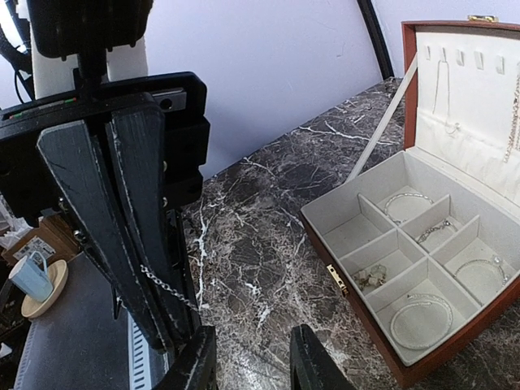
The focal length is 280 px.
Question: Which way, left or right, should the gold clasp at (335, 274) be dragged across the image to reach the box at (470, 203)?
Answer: right

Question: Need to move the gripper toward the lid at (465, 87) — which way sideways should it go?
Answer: right

